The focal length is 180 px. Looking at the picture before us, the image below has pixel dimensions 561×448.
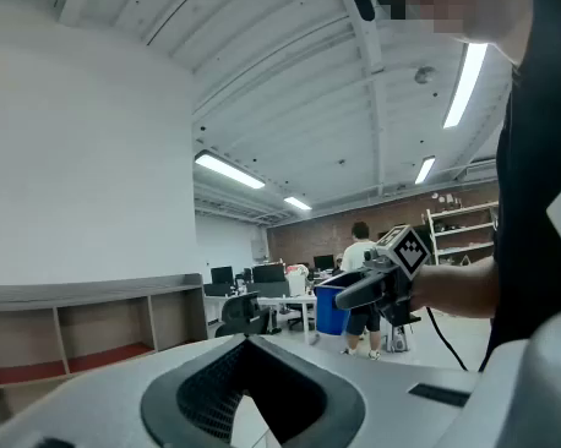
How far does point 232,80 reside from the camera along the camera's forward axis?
4.685 feet

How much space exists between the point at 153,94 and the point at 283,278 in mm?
2839

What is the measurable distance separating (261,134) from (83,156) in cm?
217.8

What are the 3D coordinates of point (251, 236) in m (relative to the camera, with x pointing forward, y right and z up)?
(4.871, -0.760, -0.339)

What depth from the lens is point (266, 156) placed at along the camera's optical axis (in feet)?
9.53

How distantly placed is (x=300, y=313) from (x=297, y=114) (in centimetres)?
387.5

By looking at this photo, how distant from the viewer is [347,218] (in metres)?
4.98

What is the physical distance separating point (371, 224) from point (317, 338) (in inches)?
129.47

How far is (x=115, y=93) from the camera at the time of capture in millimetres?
629

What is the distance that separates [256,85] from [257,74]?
10.3 centimetres

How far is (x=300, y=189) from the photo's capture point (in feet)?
14.54

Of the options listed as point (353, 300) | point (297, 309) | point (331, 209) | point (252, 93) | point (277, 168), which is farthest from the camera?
point (331, 209)

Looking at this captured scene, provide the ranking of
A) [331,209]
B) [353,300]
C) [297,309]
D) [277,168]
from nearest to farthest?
[353,300] → [277,168] → [297,309] → [331,209]

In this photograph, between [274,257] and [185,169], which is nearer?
[185,169]

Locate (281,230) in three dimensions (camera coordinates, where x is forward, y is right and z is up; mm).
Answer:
(5411, 23, -193)

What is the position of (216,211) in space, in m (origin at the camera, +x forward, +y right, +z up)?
(4.005, -1.439, 0.312)

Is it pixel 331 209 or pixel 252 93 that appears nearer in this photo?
pixel 252 93

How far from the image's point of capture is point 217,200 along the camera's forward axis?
155.38 inches

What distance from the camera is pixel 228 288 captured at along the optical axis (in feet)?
10.49

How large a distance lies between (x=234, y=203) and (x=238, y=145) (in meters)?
1.95

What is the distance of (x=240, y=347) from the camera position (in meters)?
0.09

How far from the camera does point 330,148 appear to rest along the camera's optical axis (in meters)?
2.99

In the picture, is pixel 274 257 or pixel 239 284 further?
pixel 274 257
